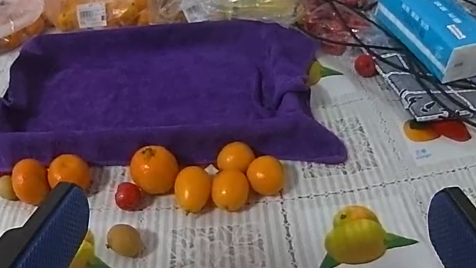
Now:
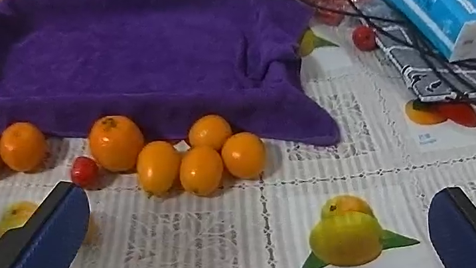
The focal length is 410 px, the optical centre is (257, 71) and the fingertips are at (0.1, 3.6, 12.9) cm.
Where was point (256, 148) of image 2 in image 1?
[276, 169]
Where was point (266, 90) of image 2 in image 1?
[282, 119]
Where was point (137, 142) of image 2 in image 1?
[173, 168]
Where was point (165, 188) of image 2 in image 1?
[200, 206]
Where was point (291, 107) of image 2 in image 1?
[303, 132]
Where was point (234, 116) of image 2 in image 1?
[255, 142]
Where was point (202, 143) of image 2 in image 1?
[229, 167]
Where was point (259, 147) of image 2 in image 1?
[278, 168]
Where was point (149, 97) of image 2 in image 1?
[179, 128]
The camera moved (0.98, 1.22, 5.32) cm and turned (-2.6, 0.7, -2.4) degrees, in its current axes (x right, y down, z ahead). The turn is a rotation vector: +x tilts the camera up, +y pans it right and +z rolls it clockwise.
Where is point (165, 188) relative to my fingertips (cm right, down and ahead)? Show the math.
In image 1: (200, 206)
Lens distortion: small
Corrected for the turn = (200, 206) rotated by (2.6, -0.7, 2.4) degrees = (191, 183)
Parallax in x = 191 − 165 = 26 px
Pixels from centre = 191 − 257 = -66 px
Depth = (focal length × move right − pixels from centre × move ahead) ÷ parallax = (410 × 0.98 − (-66) × 5.32) ÷ 26 = (401.8 − (-351.12)) ÷ 26 = 752.92 ÷ 26 = 29.0 cm
Right of the camera ≈ -6.8 cm
Down from the camera ≈ 8.6 cm
From the fingertips = (right, down, depth) − fingertips = (-6.8, 8.6, 29.0) − (0.1, 3.6, 12.9) = (-6.9, 5.0, 16.1) cm
Between the fingers? no
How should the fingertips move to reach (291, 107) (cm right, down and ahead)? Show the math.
In image 1: (303, 132)
Lens distortion: small
Corrected for the turn = (303, 132) rotated by (2.6, -0.7, 2.4) degrees = (295, 115)
Parallax in y = 115 − 107 = 8 px, too small to triangulate
Depth ≈ 33.3 cm
Right of the camera = (x − centre x) × depth ÷ focal length = (291 − 257) × 33.3 ÷ 410 = 2.8 cm
Down from the camera = (y − centre y) × depth ÷ focal length = (107 − 71) × 33.3 ÷ 410 = 2.9 cm
From the fingertips = (right, down, depth) − fingertips = (2.8, 2.9, 33.3) − (0.1, 3.6, 12.9) = (2.7, -0.7, 20.4) cm
Between the fingers? no
